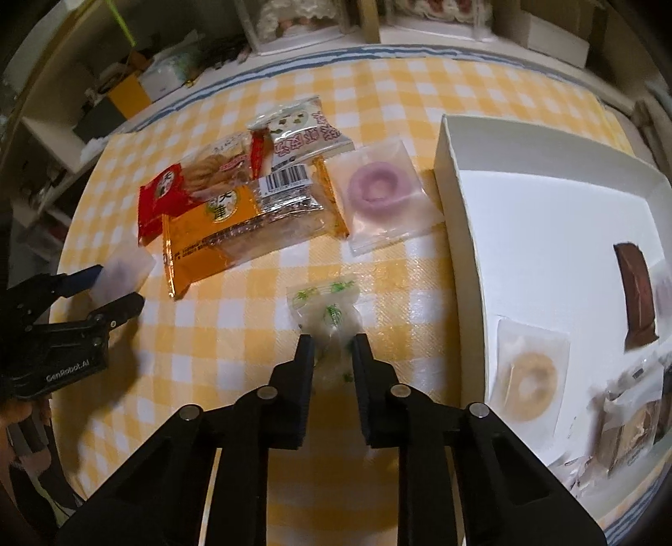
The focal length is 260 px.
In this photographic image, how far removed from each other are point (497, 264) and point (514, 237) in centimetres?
2.5

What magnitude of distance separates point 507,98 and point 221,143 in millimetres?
265

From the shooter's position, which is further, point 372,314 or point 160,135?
point 160,135

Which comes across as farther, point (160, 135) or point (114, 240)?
point (160, 135)

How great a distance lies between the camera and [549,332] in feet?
0.37

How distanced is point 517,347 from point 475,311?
0.06 metres

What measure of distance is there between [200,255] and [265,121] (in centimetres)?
11.1

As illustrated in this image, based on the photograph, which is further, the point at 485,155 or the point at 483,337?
the point at 485,155

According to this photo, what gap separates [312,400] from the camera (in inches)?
5.06

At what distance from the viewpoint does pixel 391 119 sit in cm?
17.4

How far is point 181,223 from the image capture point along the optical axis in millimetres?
148

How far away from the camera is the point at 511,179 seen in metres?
0.14

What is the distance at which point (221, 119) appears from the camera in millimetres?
212

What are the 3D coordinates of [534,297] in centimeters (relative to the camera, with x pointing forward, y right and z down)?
(12.0, 12.2, 1.4)

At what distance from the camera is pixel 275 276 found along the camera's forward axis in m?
0.15

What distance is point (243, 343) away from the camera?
14.4 cm

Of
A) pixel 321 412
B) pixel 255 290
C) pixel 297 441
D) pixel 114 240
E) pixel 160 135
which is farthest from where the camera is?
pixel 160 135

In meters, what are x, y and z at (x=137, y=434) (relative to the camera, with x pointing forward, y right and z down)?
(0.132, -0.154, 0.127)

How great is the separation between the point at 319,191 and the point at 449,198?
7.4 cm

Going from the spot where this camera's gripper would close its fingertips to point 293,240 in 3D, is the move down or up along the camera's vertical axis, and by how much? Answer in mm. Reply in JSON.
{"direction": "up", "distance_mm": 57}

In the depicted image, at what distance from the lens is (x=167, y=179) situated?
0.16 meters

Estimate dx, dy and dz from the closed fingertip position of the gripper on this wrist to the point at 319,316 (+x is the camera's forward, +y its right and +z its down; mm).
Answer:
(9, -7, -14)

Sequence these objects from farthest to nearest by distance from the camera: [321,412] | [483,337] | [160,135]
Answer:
[160,135], [321,412], [483,337]

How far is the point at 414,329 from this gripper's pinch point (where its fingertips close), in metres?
0.04

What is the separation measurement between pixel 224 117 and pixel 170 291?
0.18m

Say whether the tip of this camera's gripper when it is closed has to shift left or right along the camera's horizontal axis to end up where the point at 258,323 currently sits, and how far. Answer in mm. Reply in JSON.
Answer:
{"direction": "left", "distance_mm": 44}

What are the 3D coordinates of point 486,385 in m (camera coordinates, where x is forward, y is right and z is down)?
(0.078, 0.058, 0.041)
